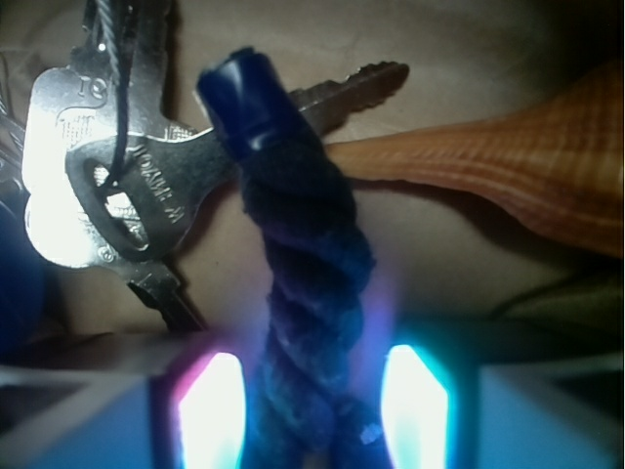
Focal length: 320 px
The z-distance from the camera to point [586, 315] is 6 cm.
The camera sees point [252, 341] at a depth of 7 cm.
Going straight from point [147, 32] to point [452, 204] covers 7 cm.
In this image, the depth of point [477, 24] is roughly 5 cm.
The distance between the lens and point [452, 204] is 6 cm.
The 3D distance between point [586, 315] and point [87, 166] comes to 10 cm.
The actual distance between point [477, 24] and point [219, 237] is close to 6 cm.
